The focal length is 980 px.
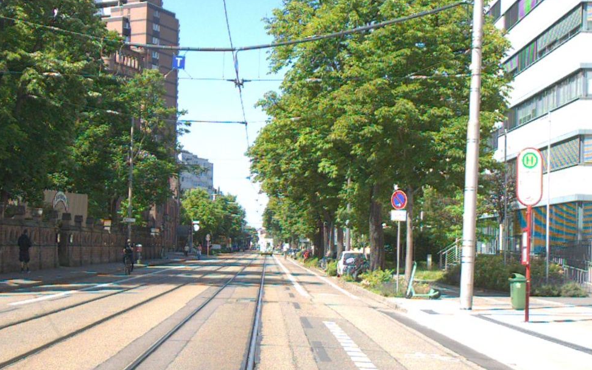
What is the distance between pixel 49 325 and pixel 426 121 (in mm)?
20611

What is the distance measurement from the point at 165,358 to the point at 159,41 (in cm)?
1470

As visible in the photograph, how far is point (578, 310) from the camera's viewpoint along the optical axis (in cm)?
2389

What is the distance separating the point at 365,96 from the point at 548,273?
8.81m

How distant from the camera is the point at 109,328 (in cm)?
1643

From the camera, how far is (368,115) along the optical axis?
3307 cm

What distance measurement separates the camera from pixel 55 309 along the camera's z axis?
20814mm

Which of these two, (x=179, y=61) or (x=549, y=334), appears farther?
(x=179, y=61)

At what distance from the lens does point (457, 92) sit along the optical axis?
41.2m

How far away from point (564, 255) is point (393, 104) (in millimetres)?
14764

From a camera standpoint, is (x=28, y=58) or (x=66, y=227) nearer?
(x=28, y=58)

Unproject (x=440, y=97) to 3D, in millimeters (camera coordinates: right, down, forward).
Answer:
(5074, -2903, 35440)

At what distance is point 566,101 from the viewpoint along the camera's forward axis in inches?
2029

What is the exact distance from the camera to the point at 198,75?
25.8 m

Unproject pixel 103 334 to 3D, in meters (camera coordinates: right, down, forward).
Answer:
(-3.05, 2.26, 15.30)

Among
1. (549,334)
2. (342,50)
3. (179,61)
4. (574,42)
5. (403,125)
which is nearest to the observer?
(549,334)

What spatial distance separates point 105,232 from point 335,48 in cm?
3282

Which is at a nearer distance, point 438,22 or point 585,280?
point 585,280

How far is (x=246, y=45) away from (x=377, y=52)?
9277mm

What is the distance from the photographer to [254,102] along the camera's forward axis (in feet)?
149

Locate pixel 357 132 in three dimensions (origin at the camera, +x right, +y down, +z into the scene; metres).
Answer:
(2.11, -1.72, 34.50)

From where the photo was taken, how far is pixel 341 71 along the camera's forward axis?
38045 mm

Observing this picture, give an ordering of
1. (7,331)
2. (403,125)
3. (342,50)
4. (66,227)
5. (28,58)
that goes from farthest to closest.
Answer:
1. (66,227)
2. (28,58)
3. (342,50)
4. (403,125)
5. (7,331)
